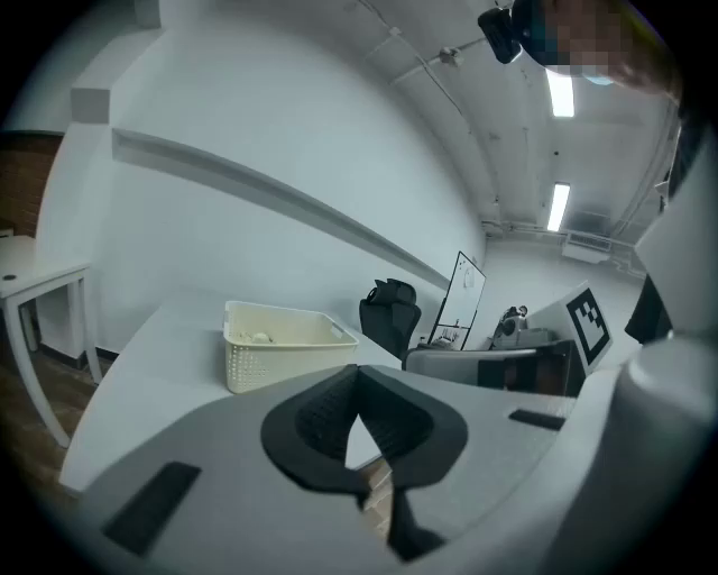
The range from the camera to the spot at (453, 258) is 2550 millimetres.
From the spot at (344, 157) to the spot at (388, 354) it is 1383 millimetres.
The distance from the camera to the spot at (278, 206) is 1050 millimetres.
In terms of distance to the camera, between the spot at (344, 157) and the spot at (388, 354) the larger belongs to the spot at (344, 157).
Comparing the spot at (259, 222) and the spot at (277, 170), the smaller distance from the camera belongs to the spot at (277, 170).
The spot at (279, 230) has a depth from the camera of 1097 millimetres.
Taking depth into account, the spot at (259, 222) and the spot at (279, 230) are 148 millimetres apart.
